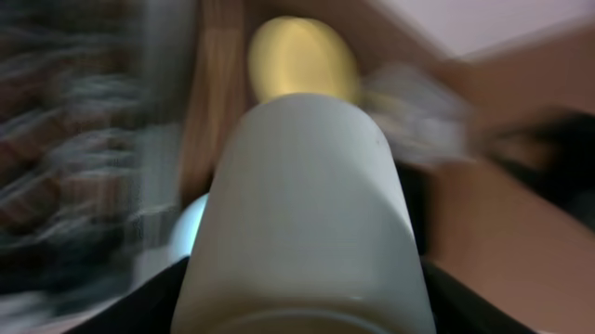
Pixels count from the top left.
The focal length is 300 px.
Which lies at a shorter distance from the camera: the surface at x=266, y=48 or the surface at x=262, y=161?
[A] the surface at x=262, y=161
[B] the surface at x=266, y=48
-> A
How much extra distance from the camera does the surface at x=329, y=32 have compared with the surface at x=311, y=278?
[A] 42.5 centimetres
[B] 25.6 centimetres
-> A
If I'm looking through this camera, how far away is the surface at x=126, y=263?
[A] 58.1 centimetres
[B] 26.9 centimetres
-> B
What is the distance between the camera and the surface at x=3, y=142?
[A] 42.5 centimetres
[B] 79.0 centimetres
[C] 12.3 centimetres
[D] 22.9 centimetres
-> D
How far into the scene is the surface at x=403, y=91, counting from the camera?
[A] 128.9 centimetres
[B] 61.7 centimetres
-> B
